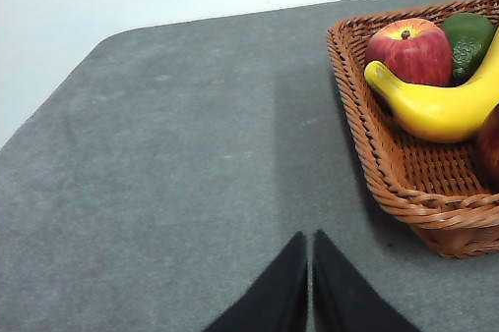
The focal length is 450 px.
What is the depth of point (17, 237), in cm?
31.8
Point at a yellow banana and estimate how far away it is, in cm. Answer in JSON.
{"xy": [437, 114], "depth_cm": 30.0}
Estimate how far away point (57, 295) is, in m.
0.270
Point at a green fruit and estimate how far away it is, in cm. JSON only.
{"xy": [470, 30], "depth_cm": 38.3}
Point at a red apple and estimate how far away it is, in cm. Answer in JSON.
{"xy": [413, 47], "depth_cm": 33.6}
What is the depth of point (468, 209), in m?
0.205
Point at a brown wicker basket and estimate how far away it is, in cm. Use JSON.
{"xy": [422, 181], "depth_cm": 30.3}
